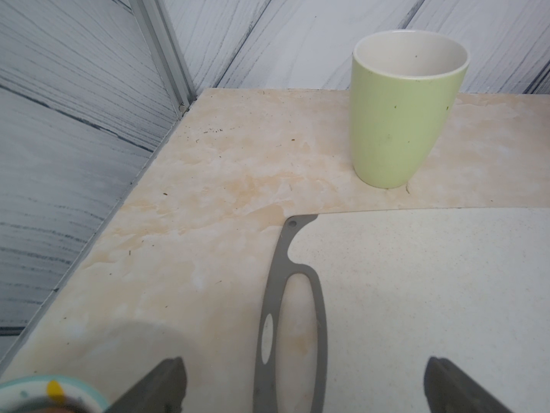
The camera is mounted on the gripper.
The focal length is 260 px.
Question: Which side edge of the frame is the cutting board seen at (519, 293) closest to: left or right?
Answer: Right.

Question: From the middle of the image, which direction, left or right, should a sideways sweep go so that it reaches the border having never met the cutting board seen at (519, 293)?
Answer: Left.

